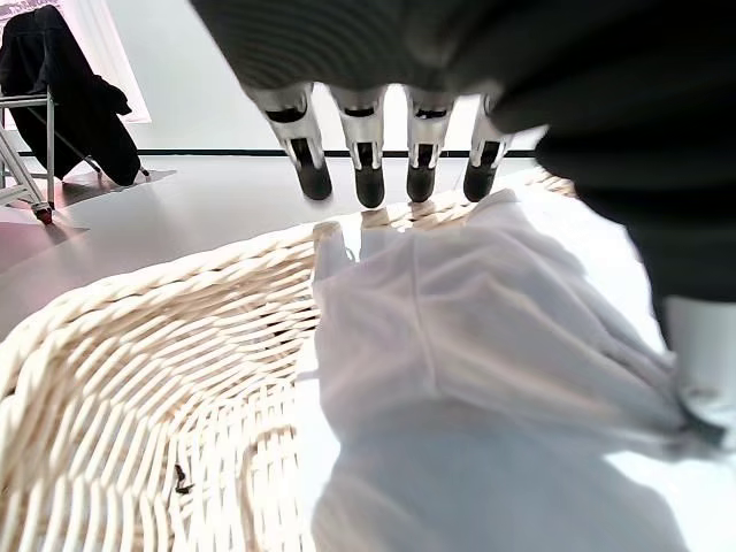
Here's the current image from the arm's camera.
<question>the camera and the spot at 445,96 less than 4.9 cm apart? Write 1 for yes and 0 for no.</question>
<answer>0</answer>
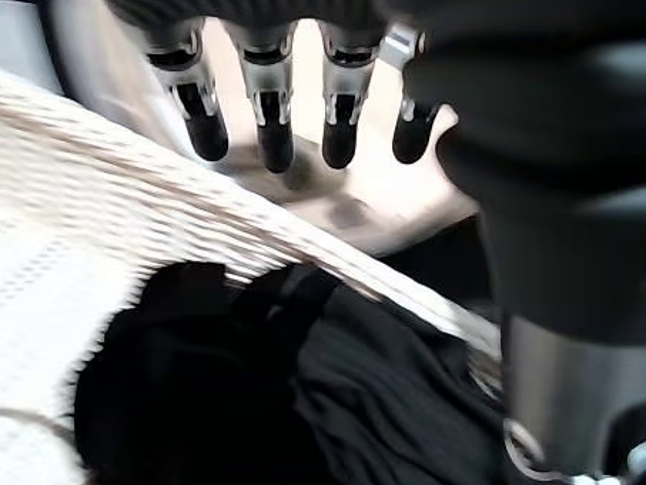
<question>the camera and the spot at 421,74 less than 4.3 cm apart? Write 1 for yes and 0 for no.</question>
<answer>0</answer>
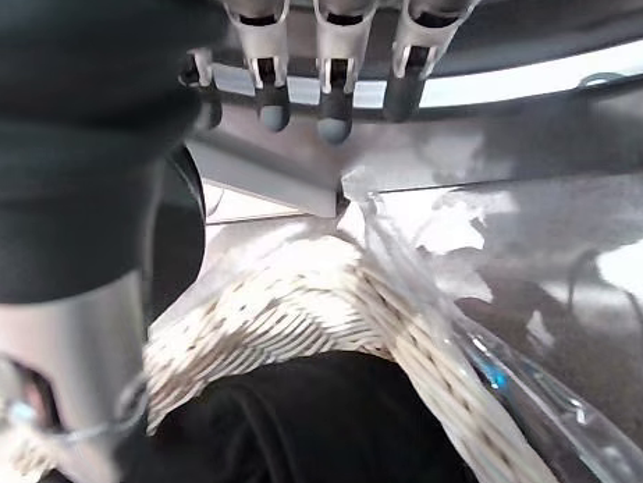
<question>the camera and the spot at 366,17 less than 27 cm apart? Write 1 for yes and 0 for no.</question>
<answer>1</answer>
